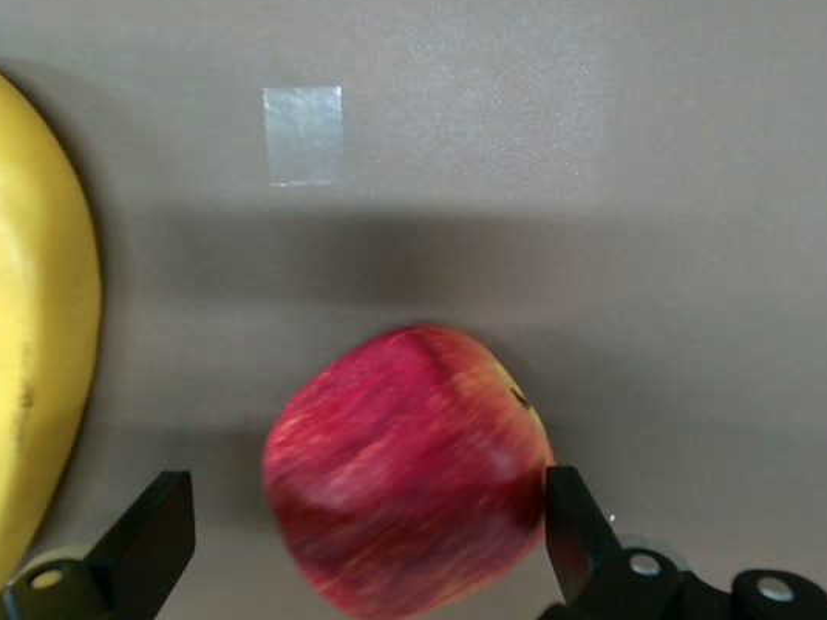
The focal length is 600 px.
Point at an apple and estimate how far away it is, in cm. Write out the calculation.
Pixel: (407, 458)
Opposite edges: (290, 550), (524, 401)
Size in pixels = √((524 − 290)² + (550 − 401)²) = 277 px
Actual size ≈ 6.8 cm
Depth = focal length × actual size ÷ size in pixels = 600 × 6.8 ÷ 277 = 14.7 cm
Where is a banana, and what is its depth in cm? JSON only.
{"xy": [0, 217], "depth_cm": 15.8}
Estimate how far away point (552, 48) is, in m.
0.18
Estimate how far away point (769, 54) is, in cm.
17.8
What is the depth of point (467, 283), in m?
0.19
